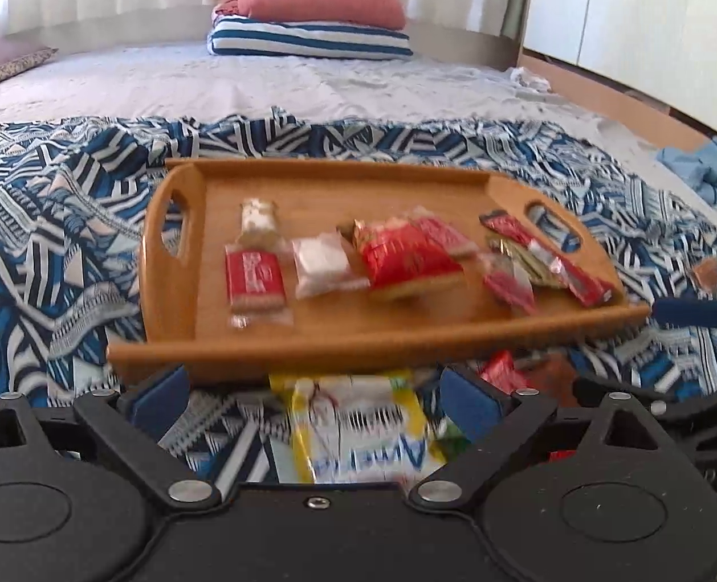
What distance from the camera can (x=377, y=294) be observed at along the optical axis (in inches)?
10.19

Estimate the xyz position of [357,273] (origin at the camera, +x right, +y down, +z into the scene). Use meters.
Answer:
(-0.001, -0.012, 0.282)

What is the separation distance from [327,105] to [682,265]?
0.591 metres

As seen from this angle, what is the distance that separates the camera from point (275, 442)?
0.189 metres

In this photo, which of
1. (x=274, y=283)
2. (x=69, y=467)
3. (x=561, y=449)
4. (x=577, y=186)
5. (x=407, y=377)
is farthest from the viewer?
(x=577, y=186)

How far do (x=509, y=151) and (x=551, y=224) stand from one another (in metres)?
0.240

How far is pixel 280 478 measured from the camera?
0.175 m

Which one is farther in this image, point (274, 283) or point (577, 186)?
point (577, 186)

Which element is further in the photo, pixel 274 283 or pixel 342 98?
pixel 342 98

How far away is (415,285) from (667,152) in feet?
2.975

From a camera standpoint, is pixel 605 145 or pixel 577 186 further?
pixel 605 145

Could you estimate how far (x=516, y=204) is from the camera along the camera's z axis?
421mm

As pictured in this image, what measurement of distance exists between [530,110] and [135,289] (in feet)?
3.275

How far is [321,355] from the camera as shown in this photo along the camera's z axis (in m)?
0.213

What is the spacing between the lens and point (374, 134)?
1.710ft

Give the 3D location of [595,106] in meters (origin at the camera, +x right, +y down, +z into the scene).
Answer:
(0.823, -0.602, 1.183)

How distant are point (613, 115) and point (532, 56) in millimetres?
522

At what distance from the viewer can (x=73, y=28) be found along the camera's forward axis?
109.7 cm

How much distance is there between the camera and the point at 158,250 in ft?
0.779

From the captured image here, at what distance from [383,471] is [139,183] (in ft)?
1.152

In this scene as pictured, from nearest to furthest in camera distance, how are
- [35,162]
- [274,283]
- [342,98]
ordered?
[274,283]
[35,162]
[342,98]

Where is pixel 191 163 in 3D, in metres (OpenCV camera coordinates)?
(-0.157, -0.120, 0.367)

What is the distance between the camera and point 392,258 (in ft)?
0.858
